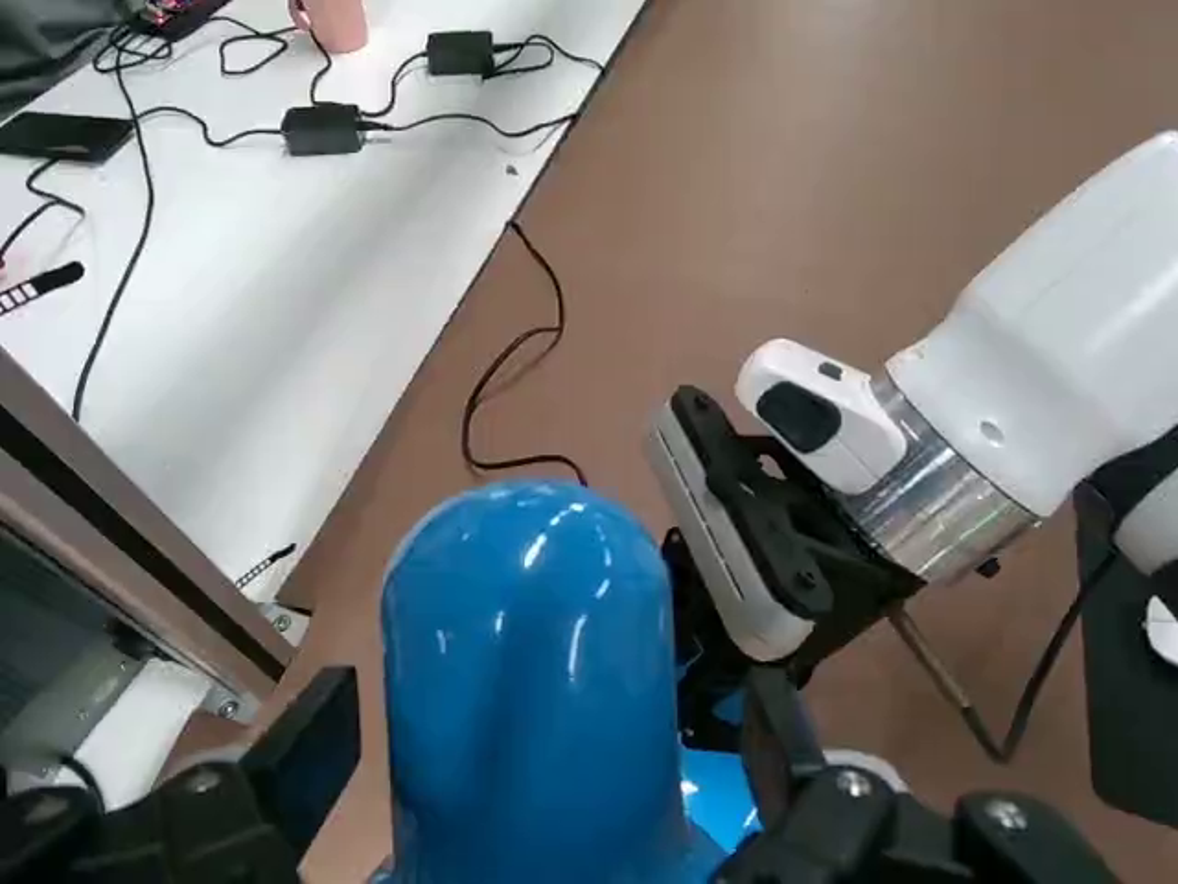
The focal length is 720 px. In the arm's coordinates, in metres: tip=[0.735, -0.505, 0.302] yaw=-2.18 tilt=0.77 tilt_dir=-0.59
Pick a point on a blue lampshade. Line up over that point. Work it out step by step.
Blue lampshade: pixel (531, 682)
Going straight down, the gripper lands at: (554, 683)
Error right in the picture ≈ -0.001 m
Error up in the picture ≈ -0.013 m
Picture right, in the arm's axes = (cos(yaw), sin(yaw)) = (cos(-2.18), sin(-2.18)) = (-0.572, -0.820)
Picture up, in the arm's axes = (-sin(yaw), cos(yaw)) = (0.820, -0.572)
Move = error right × picture right + error up × picture up = -0.001 × (-0.572, -0.820) + (-0.013) × (0.820, -0.572) = (-0.010, 0.008) m
Goal = tip + move = (0.735, -0.505) + (-0.010, 0.008) = (0.725, -0.497) m
Length of the move = √((-0.010)² + 0.008²) = 0.013 m
Lined up before the move (within 0.02 m)? 0.013 < 0.02, so yes
